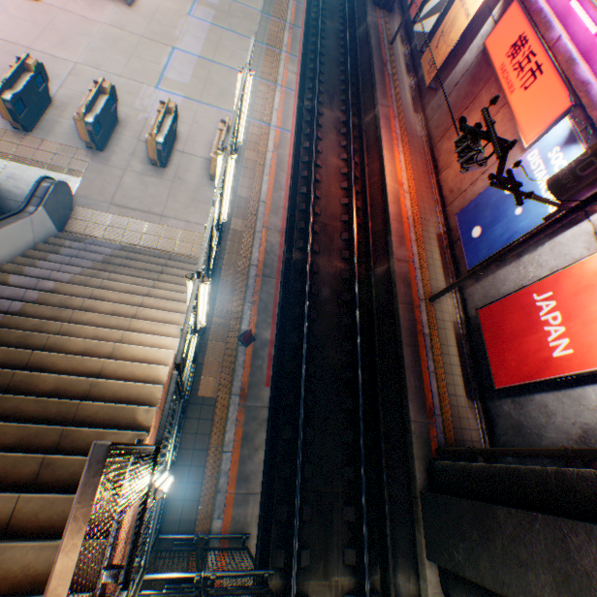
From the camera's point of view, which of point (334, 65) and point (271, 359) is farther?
point (334, 65)

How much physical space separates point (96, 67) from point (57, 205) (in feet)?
24.3

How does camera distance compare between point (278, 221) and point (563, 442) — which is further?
point (278, 221)

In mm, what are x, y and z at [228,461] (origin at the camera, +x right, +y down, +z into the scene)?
(-1740, 4042, 7755)

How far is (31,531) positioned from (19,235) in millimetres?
6489

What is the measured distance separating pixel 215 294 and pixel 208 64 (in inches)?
449

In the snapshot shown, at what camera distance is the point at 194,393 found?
8.15m

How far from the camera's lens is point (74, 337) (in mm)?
5407

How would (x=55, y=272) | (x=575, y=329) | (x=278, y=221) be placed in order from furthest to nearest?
(x=278, y=221) > (x=575, y=329) > (x=55, y=272)

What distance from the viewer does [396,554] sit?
8882 millimetres

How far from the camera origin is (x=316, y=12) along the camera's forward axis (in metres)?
21.4

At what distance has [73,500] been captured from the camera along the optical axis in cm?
341

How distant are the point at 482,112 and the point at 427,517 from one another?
976cm

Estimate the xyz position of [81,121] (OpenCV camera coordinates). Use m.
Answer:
(-6.44, -5.27, 9.16)

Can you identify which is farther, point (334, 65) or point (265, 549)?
point (334, 65)

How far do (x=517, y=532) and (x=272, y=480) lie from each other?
5.91 metres

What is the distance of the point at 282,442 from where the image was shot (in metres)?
9.46

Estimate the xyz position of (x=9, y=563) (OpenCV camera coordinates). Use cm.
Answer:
(-269, 246, 293)

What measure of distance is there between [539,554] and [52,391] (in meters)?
8.68

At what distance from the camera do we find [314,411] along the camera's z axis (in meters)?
10.1

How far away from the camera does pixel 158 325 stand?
638cm

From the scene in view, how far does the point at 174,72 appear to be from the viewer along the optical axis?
12959 mm

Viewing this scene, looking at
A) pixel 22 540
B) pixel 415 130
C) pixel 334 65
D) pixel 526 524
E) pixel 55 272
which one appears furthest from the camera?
pixel 334 65
